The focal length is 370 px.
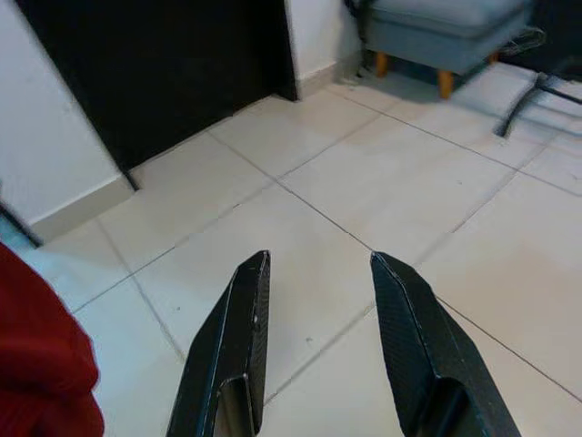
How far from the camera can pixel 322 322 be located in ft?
2.841

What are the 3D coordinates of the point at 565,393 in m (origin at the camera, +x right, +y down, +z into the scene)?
(0.538, 0.353, 0.718)

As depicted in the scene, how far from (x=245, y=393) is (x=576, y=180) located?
4.308ft

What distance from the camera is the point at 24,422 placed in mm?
208

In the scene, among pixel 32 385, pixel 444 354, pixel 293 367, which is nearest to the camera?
pixel 444 354

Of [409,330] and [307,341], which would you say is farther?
[307,341]

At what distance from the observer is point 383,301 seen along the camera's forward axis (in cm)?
9.3

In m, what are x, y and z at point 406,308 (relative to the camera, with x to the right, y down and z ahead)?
(0.026, 0.021, 0.081)

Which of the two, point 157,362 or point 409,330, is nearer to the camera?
point 409,330

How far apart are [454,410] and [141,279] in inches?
41.67

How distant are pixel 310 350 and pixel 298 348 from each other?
0.027m

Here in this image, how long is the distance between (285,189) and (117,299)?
58.7cm

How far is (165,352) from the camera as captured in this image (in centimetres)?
86.6

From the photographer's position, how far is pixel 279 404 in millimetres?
764

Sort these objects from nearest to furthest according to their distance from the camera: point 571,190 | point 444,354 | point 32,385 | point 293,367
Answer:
point 444,354 < point 32,385 < point 293,367 < point 571,190

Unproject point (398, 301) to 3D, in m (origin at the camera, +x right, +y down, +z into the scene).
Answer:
(0.025, 0.020, 0.084)

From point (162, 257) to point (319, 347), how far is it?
52.7cm

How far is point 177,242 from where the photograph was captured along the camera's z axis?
109.3cm

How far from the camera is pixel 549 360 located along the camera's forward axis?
0.758 m

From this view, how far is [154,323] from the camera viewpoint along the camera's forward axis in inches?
36.17

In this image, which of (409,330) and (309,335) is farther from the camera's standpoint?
(309,335)

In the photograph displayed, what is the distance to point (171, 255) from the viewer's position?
106.0 centimetres

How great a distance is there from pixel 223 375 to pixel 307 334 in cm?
82.5
